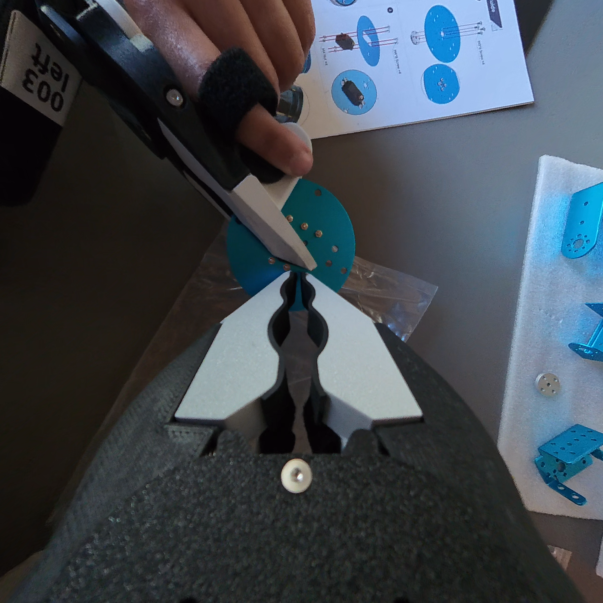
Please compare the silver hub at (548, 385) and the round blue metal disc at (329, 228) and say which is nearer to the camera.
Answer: The round blue metal disc
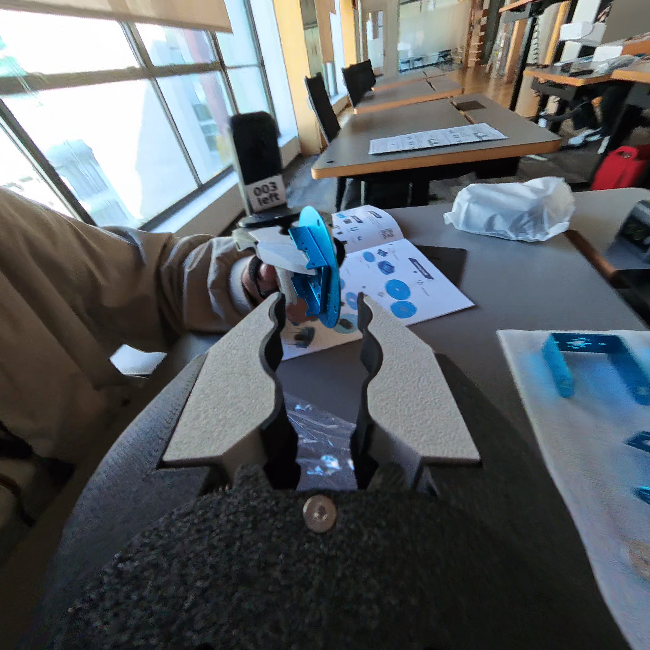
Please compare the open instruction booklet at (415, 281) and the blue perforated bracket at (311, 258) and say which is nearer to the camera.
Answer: The blue perforated bracket
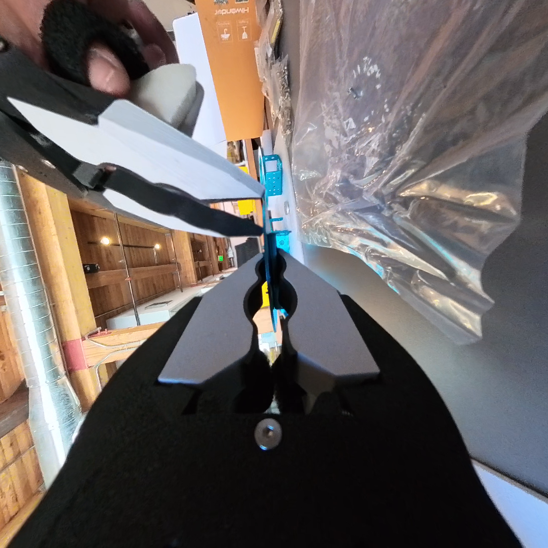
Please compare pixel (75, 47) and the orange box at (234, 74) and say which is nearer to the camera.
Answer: Pixel (75, 47)
